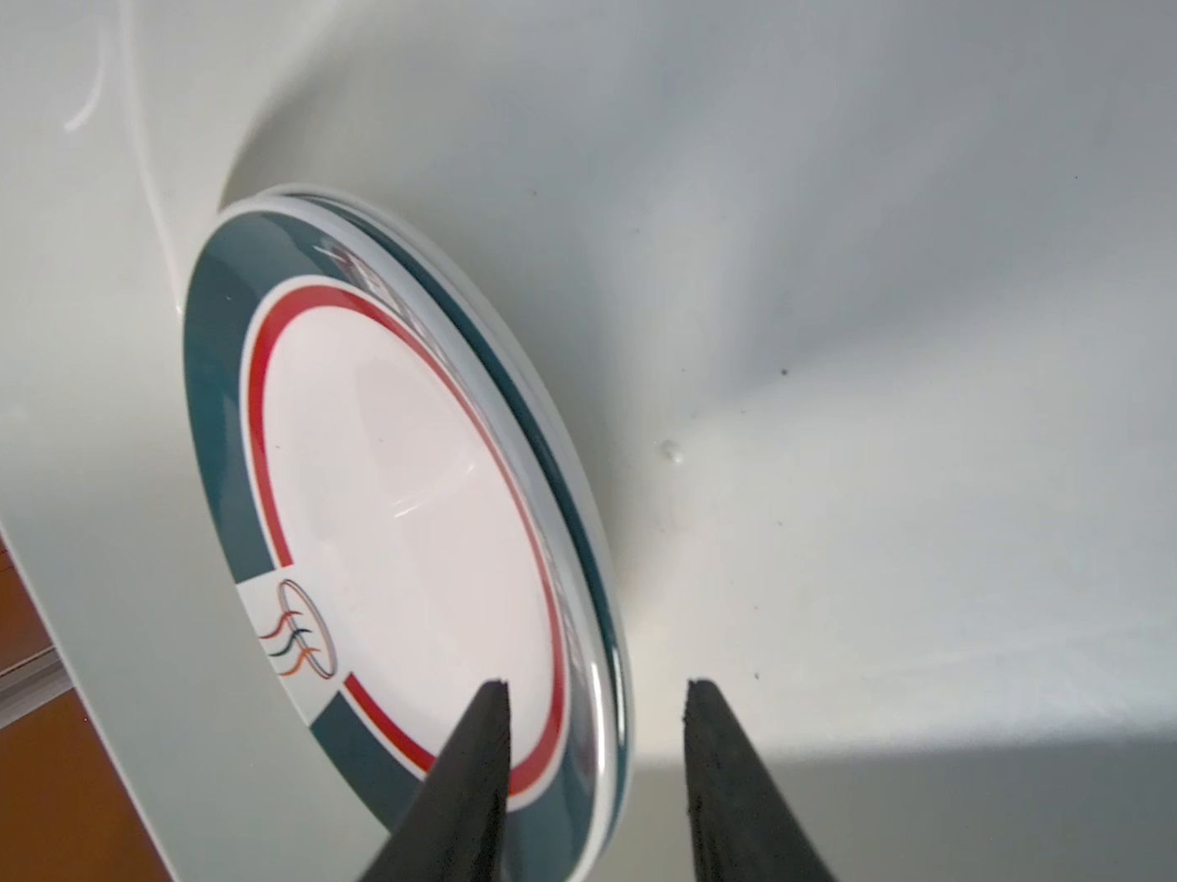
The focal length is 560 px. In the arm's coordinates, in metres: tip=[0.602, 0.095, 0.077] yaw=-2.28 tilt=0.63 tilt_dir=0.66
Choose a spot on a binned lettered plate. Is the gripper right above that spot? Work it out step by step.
Binned lettered plate: at (390, 470)
Going straight down, the gripper lands at: (716, 549)
Error right in the image ≈ -0.096 m
Error up in the image ≈ 0.001 m
Image right, in the arm's axes = (cos(yaw), sin(yaw)) = (cos(-2.28), sin(-2.28)) = (-0.651, -0.759)
Image up, in the arm's axes = (-sin(yaw), cos(yaw)) = (0.759, -0.651)
Move = error right × image right + error up × image up = -0.096 × (-0.651, -0.759) + 0.001 × (0.759, -0.651) = (0.063, 0.072) m
Target = tip + move = (0.602, 0.095) + (0.063, 0.072) = (0.665, 0.167) m
Distance to move = √(0.063² + 0.072²) = 0.096 m
Lined up (within 0.02 m)? 0.096 ≥ 0.02, so no
